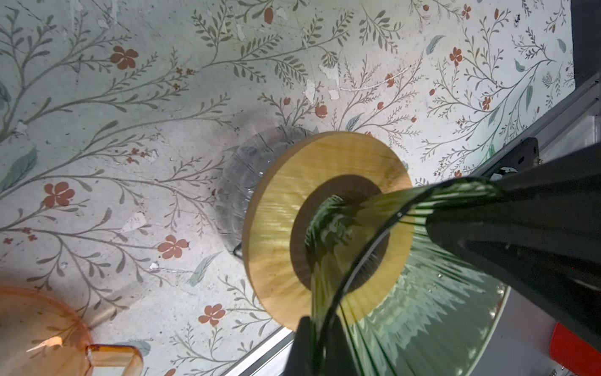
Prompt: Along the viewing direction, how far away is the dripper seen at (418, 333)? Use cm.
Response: 14.3cm

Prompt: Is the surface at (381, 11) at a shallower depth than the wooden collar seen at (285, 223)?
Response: nope

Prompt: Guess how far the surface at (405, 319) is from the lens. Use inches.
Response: 5.8in

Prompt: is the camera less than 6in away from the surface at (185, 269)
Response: nope

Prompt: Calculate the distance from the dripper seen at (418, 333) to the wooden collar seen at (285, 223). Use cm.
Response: 8.4cm

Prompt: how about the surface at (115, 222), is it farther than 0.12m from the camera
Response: yep

